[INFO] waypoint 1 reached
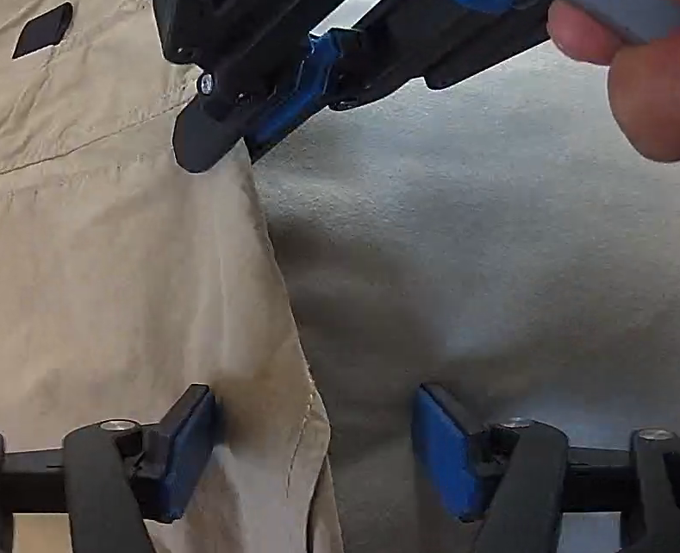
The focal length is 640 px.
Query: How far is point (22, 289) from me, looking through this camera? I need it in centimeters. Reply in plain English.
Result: The depth is 19 centimetres.
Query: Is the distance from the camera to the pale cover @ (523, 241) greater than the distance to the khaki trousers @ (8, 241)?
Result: No
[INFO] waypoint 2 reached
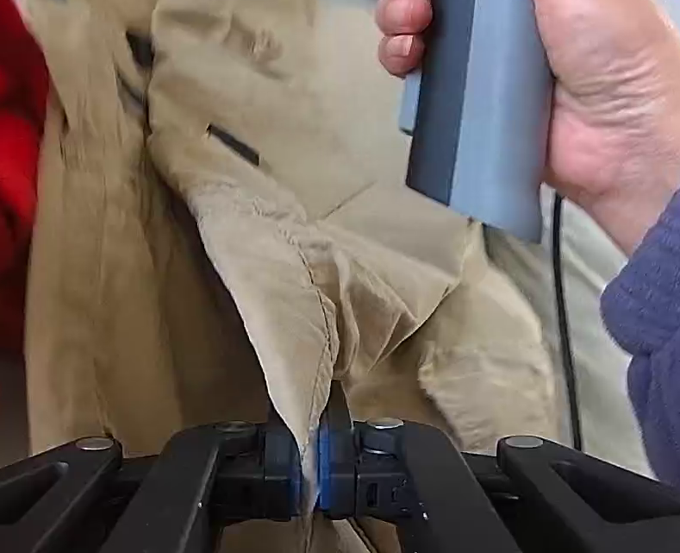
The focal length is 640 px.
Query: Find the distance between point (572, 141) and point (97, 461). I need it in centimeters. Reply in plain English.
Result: They're about 15 centimetres apart.
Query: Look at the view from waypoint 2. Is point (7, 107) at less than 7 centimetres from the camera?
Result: No
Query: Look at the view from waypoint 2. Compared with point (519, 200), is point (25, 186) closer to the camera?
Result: Yes
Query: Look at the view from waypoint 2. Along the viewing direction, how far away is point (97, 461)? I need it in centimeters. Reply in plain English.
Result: The camera is 9 centimetres from point (97, 461).
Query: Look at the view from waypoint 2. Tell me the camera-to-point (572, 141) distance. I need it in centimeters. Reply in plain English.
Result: About 18 centimetres.
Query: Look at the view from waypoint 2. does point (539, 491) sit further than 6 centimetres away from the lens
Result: Yes
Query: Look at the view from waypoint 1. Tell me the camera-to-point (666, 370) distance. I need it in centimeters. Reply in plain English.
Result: It's about 15 centimetres away.
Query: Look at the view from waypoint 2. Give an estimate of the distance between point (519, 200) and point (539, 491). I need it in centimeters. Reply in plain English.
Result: About 11 centimetres, straight-line.
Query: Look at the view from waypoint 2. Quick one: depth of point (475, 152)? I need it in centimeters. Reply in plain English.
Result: Point (475, 152) sits about 18 centimetres away.
